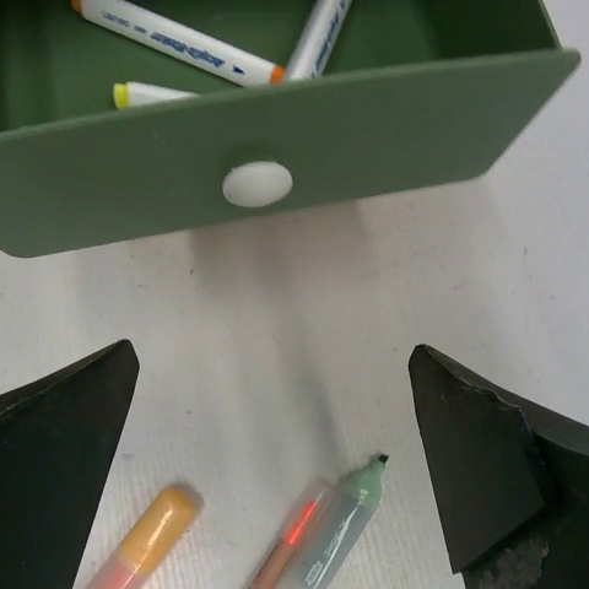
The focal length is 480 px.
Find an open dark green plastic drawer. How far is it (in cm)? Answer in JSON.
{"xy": [390, 135], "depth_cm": 14.6}
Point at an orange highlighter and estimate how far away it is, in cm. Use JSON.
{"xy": [145, 541], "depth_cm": 26.4}
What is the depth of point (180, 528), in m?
0.271
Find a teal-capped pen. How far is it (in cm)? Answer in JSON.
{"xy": [341, 528], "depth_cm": 28.2}
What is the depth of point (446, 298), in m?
0.328
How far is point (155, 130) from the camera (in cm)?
12.4
